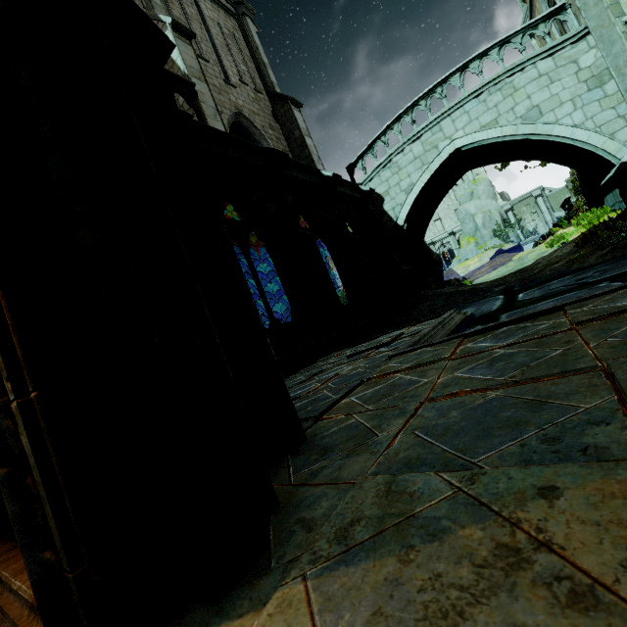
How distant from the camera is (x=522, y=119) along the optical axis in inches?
439

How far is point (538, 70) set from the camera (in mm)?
10719

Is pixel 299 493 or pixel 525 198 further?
pixel 525 198

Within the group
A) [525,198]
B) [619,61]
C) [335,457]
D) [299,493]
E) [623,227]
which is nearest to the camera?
[299,493]

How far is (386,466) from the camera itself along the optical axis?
3.96ft

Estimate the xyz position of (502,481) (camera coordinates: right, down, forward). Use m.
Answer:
(0.50, 0.44, 0.83)

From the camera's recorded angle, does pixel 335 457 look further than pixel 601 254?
No

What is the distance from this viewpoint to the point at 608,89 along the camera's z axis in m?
9.86

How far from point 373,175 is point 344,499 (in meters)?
15.3

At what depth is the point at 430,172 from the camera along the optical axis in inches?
515

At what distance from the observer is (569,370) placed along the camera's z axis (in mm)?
1431

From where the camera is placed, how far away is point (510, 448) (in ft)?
3.31

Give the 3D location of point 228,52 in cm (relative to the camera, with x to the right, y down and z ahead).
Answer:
(-415, -1279, 1536)

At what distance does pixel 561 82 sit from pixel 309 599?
15.3 meters

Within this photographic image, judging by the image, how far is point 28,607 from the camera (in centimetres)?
118

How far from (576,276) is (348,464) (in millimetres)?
7338

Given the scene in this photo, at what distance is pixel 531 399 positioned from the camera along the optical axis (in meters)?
1.32

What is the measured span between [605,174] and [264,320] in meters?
24.6

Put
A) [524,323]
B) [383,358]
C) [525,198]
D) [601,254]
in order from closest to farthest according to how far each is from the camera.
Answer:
[524,323] → [383,358] → [601,254] → [525,198]

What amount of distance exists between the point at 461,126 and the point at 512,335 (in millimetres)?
13002

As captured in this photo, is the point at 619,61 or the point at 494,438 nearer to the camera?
the point at 494,438

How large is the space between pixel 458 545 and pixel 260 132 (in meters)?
17.2

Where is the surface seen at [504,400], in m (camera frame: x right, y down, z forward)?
(0.86, 0.39, 1.42)
